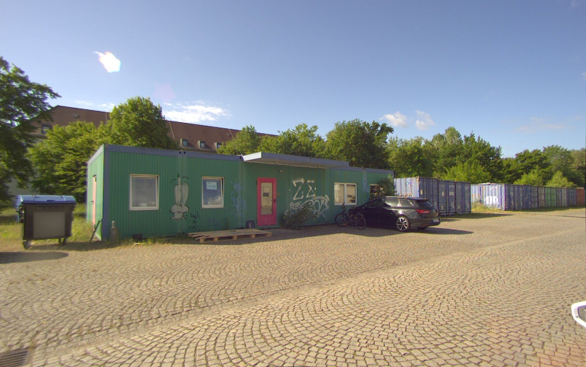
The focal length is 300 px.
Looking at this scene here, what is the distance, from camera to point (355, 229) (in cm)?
1192

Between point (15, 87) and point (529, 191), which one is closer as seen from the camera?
point (15, 87)

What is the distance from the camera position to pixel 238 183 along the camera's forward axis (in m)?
12.4

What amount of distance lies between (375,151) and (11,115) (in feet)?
140

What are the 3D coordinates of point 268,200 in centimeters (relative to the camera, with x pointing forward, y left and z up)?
(1496, 132, -71)

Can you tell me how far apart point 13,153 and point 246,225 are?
27.6 metres

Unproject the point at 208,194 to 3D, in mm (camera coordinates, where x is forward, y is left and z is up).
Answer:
(13682, 3951, -389)

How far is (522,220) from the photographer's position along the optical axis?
17.4 meters

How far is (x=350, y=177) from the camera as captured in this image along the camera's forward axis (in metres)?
16.8

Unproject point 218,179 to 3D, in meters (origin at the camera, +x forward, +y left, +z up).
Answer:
(12.11, 3.07, 0.26)

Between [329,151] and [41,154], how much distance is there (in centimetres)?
4286

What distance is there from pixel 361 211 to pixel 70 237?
10.7m

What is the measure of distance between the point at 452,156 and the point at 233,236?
63.5m

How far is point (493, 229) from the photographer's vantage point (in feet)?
41.7

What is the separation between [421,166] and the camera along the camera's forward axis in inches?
2198

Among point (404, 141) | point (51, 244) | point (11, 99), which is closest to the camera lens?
point (51, 244)

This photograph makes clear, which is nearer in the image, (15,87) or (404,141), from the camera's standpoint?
(15,87)

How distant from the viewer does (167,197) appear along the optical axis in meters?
10.7

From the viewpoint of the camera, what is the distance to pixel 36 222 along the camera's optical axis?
334 inches

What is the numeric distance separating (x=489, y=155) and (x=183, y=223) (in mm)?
76703

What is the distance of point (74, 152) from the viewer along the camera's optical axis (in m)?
41.1

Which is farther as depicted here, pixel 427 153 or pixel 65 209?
pixel 427 153

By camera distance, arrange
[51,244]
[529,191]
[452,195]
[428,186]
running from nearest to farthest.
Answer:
[51,244] → [428,186] → [452,195] → [529,191]
